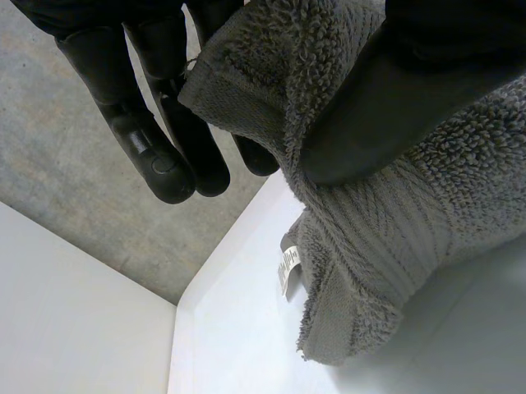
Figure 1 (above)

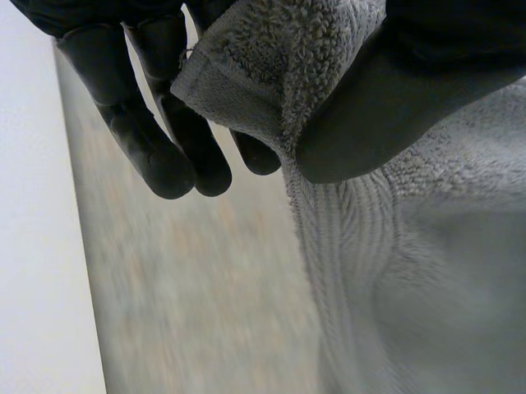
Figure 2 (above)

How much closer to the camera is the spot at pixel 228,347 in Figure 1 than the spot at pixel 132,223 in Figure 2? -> 23.9 centimetres
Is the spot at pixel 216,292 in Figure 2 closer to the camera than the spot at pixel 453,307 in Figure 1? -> no
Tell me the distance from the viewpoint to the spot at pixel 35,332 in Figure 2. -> 42.2 centimetres
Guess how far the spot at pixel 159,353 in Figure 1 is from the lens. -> 50.3 centimetres
